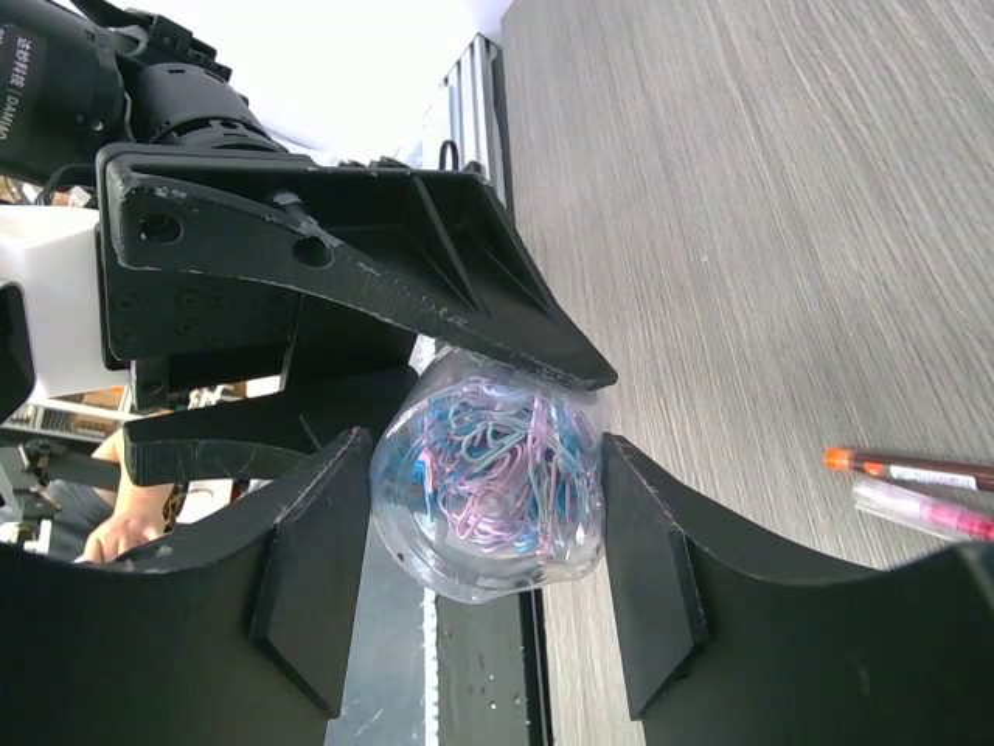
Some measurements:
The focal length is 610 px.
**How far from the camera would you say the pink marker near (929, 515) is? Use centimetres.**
~23.6 centimeters.

